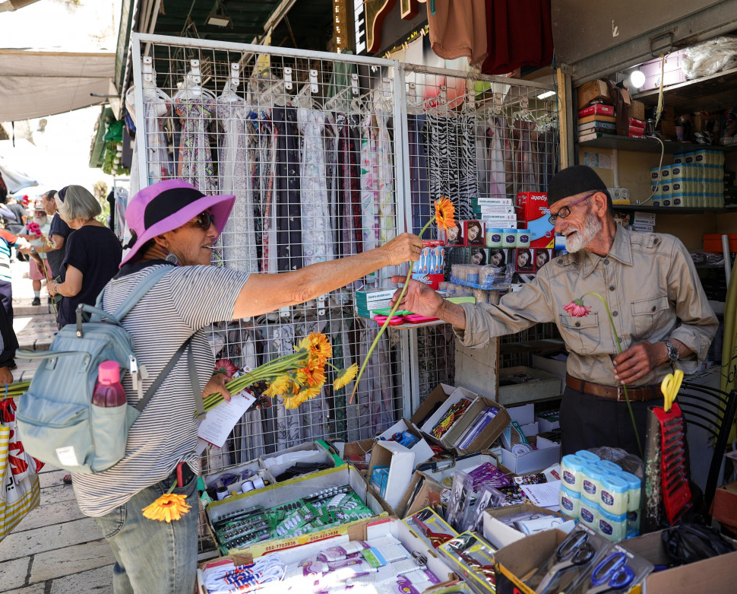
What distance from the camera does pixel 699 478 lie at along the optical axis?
342cm

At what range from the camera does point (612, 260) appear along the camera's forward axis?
2.36 metres

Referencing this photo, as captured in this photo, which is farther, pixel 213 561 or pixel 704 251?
pixel 704 251

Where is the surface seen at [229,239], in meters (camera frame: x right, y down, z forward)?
(-0.81, -0.33, 3.09)

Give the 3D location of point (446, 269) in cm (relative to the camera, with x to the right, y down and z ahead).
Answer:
(51, -18, 349)

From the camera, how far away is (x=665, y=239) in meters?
2.32

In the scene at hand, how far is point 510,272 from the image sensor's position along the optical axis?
3.25 m

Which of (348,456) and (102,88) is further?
(102,88)

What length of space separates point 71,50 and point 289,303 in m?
6.38

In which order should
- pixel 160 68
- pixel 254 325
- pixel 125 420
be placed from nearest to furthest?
pixel 125 420
pixel 254 325
pixel 160 68

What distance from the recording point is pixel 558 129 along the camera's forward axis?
151 inches

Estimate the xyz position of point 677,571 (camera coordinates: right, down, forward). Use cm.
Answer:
(75, 67, 129)

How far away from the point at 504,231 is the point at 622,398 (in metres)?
1.34

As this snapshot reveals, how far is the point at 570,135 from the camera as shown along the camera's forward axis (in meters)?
3.80

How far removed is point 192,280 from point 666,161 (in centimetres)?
442

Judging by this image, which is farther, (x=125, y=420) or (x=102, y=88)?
(x=102, y=88)

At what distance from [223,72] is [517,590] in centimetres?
701

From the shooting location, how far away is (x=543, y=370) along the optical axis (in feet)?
12.9

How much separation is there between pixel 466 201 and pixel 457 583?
8.38ft

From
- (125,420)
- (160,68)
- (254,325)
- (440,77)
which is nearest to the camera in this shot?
(125,420)

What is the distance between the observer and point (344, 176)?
3.36m

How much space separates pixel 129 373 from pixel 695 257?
4.47 meters

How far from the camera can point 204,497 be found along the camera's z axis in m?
2.63
